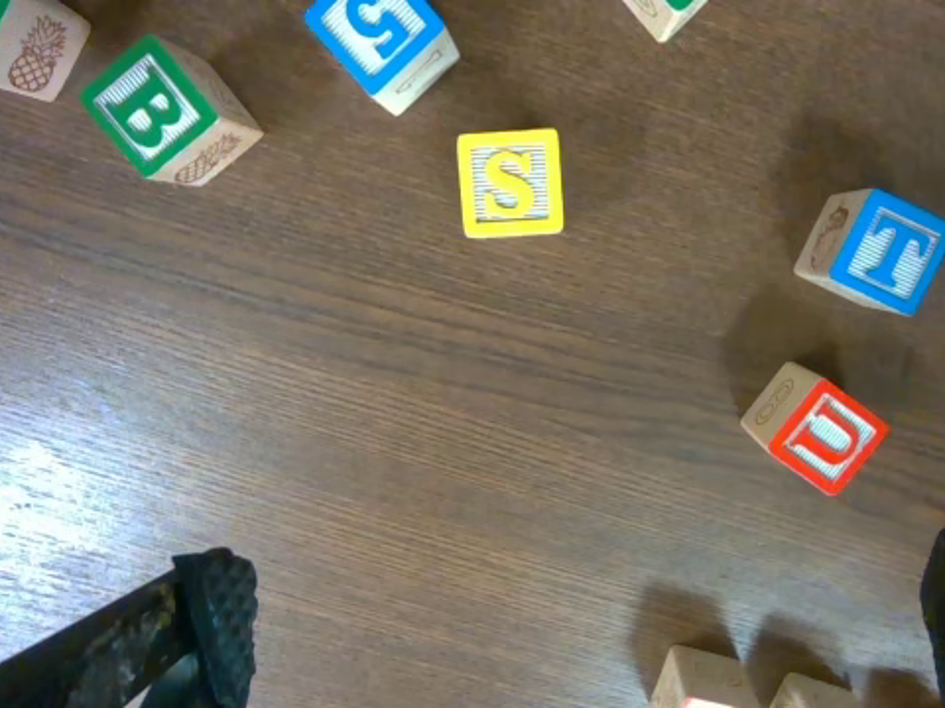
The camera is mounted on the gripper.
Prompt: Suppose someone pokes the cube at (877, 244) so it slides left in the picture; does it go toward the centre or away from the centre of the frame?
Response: toward the centre

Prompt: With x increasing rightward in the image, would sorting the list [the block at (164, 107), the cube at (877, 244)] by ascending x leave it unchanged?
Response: yes

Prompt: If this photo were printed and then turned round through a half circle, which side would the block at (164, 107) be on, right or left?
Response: right

